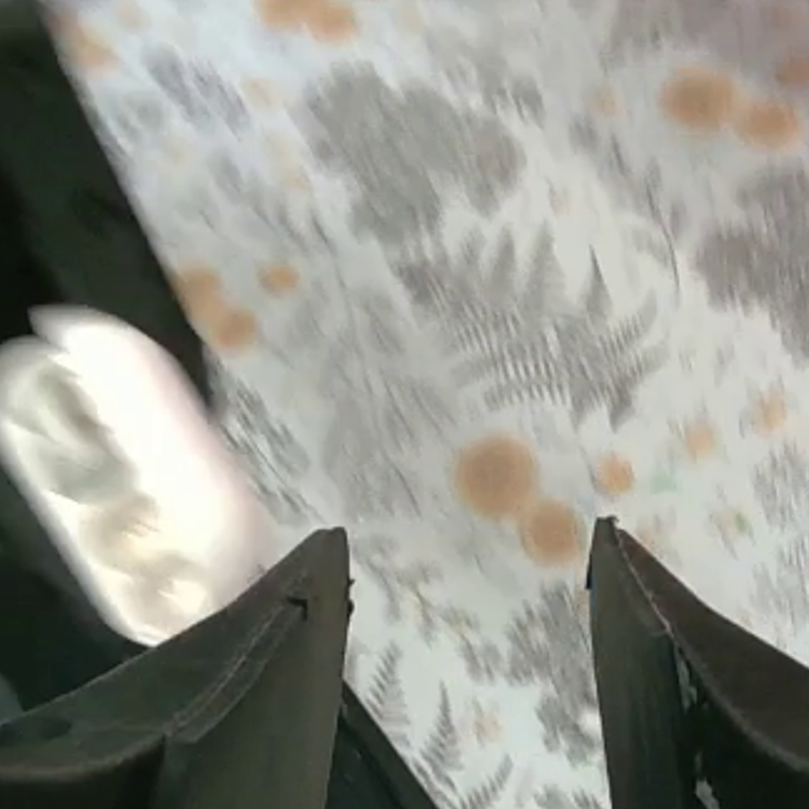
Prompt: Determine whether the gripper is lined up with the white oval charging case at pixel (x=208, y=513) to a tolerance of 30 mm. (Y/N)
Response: N

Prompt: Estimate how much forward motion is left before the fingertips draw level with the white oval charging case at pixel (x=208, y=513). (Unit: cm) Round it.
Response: That'd be 2 cm.

